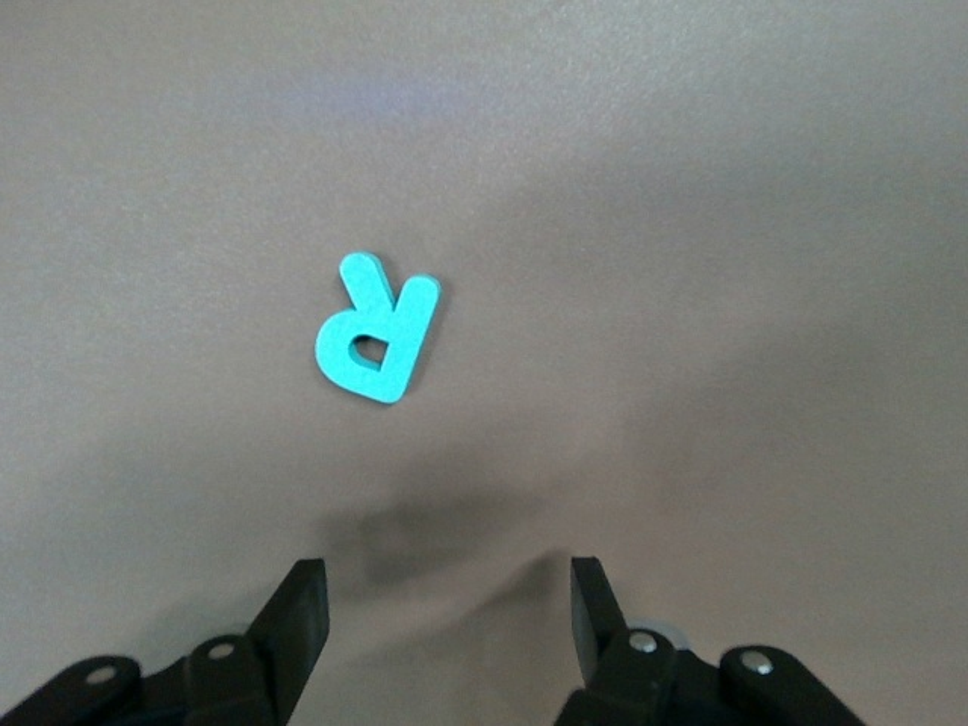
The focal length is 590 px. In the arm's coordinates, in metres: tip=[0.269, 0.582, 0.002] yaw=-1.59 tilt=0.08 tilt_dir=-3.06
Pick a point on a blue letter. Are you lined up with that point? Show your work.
Blue letter: at (398, 324)
Spot straight below the gripper: (449, 566)
Gap right in the picture ≈ -0.010 m
Gap up in the picture ≈ 0.072 m
Picture right, in the arm's axes = (cos(yaw), sin(yaw)) = (cos(-1.59), sin(-1.59)) = (-0.019, -1.000)
Picture up, in the arm's axes = (-sin(yaw), cos(yaw)) = (1.000, -0.019)
Move = gap right × picture right + gap up × picture up = -0.010 × (-0.019, -1.000) + 0.072 × (1.000, -0.019) = (0.072, 0.009) m
Goal = tip + move = (0.269, 0.582) + (0.072, 0.009) = (0.341, 0.591) m
Length of the move = √(0.072² + 0.009²) = 0.073 m
Lined up (within 0.02 m)? 0.073 ≥ 0.02, so no
